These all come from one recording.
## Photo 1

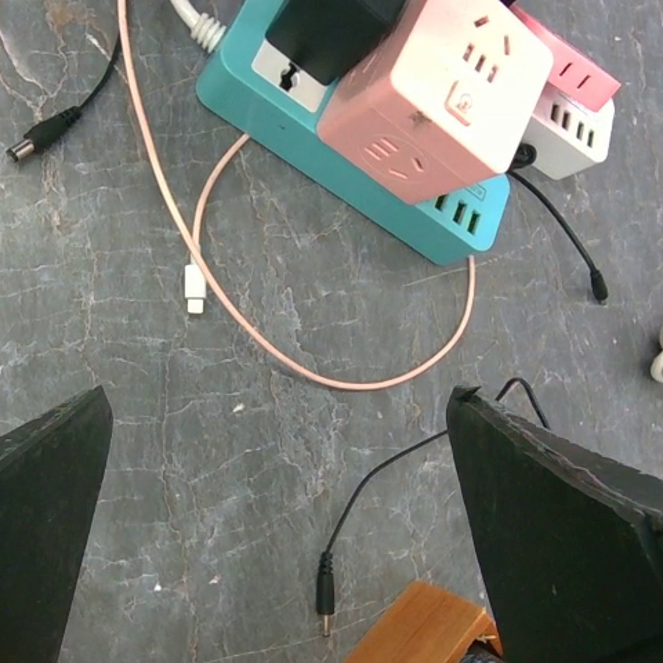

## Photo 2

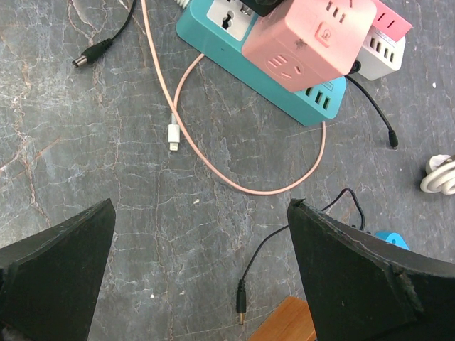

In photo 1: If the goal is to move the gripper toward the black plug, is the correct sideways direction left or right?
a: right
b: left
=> b
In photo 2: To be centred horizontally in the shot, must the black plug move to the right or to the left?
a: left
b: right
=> b
